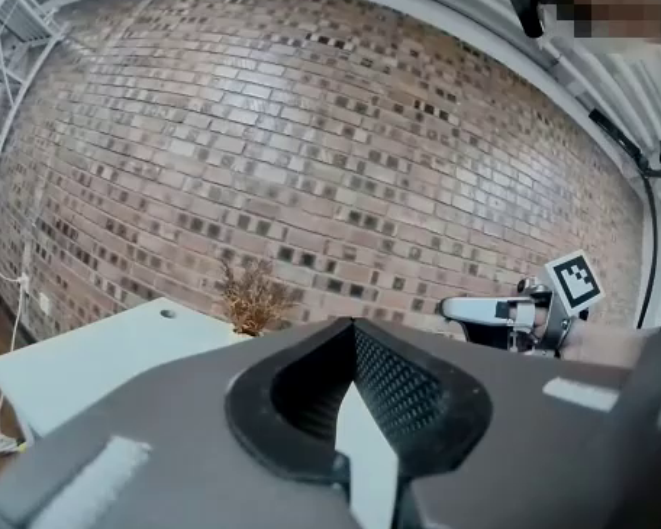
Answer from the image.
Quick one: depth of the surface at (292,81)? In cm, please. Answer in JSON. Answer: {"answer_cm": 65.7}
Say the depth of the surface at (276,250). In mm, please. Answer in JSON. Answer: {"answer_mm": 731}
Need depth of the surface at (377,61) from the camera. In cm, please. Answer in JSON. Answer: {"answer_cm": 66.6}
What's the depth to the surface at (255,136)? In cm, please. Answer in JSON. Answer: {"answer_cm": 67.7}
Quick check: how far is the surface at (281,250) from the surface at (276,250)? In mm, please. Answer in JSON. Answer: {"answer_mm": 20}
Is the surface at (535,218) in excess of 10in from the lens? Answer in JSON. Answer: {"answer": true}
